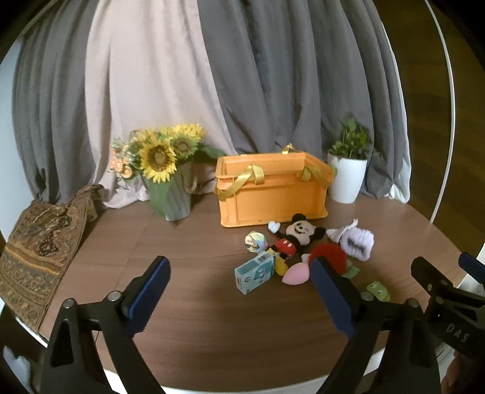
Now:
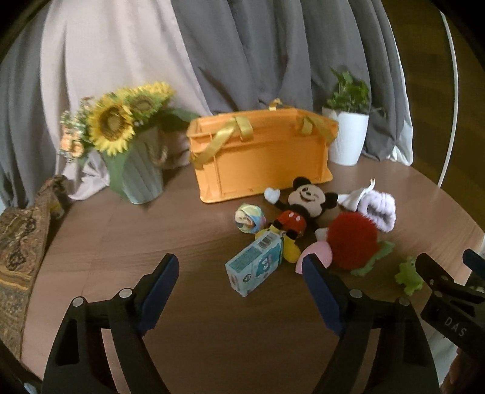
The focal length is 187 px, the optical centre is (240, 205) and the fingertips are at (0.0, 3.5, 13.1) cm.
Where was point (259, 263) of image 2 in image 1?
[256, 271]
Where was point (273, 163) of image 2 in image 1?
[278, 202]
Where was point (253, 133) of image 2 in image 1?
[264, 178]
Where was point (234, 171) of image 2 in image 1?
[248, 206]
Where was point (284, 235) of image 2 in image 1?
[277, 256]
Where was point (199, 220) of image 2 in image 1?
[218, 239]
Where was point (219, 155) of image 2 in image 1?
[238, 193]
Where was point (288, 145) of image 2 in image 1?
[291, 188]
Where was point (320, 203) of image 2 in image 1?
[308, 235]
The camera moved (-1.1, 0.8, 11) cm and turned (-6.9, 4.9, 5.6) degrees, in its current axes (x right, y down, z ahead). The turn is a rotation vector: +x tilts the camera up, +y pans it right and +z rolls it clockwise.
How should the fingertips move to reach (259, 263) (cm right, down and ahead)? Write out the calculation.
Same point in image 1: (256, 271)
Lens distortion: too large to triangulate
Depth by eye: about 18.9 cm
Right of the camera: about 2.0 cm
Down from the camera: about 6.0 cm
From the fingertips = (right, down, depth) - fingertips = (2.0, 6.0, 18.9) - (0.0, 3.5, 13.1) = (2.0, 2.5, 5.8) cm
If I closed now, would that point be between the fingertips? no
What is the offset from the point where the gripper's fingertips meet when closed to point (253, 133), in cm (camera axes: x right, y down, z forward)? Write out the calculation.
Same point in image 1: (264, 178)
Lens distortion: too large to triangulate
Depth by eye: about 28.8 cm
Right of the camera: about 2.2 cm
Down from the camera: about -11.8 cm
From the fingertips = (right, down, depth) - fingertips = (2.2, -11.8, 28.8) - (0.0, 3.5, 13.1) = (2.2, -15.3, 15.7) cm
If I closed now, would that point be between the fingertips? no
